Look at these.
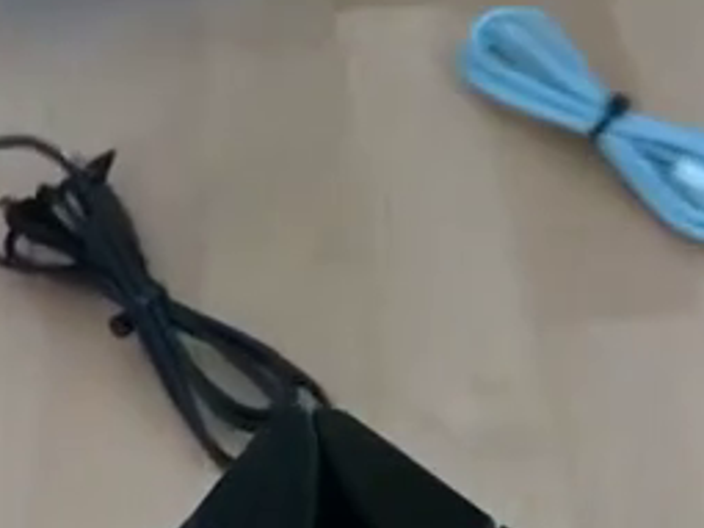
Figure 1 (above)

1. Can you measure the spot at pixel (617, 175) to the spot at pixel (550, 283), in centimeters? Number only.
4.7
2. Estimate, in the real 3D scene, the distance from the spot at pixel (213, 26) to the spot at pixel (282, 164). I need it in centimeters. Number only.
7.0
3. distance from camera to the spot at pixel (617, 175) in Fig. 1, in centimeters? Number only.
29.4
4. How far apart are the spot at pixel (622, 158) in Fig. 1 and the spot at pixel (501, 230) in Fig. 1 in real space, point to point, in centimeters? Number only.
4.2
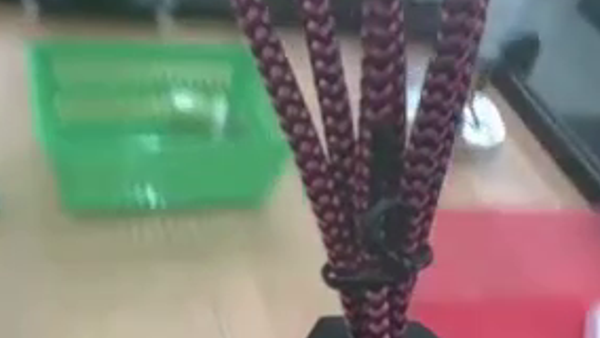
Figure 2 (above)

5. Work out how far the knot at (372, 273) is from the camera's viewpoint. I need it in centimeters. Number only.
9.0
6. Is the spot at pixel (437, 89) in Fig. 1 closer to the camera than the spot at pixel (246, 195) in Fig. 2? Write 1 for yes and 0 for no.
1
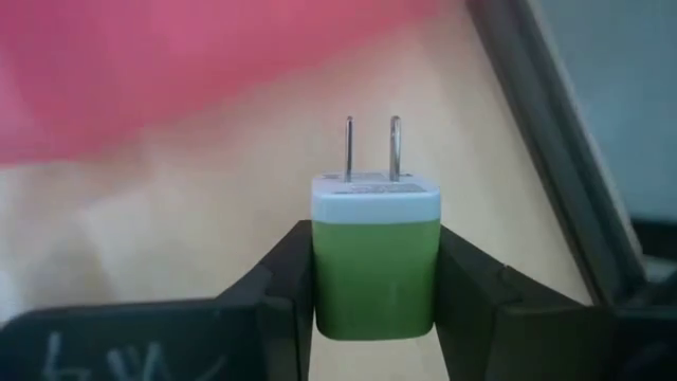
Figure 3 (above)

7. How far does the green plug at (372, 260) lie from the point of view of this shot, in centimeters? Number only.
8.5
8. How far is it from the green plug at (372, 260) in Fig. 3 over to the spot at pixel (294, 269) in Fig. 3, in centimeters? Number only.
2.2
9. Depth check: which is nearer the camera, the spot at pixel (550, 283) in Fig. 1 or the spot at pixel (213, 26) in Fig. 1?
spot at pixel (550, 283) in Fig. 1
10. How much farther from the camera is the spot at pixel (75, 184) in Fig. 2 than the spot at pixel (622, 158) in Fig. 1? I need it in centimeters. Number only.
10.1
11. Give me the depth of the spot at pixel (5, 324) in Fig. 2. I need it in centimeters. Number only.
33.3
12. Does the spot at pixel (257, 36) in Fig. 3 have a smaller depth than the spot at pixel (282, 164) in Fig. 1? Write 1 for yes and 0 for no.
1
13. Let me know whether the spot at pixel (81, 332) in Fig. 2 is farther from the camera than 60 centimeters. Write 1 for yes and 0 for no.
0
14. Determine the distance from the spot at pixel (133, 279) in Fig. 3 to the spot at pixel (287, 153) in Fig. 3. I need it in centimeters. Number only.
11.2
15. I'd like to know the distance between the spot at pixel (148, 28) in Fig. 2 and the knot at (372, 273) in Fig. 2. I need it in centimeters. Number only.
54.9
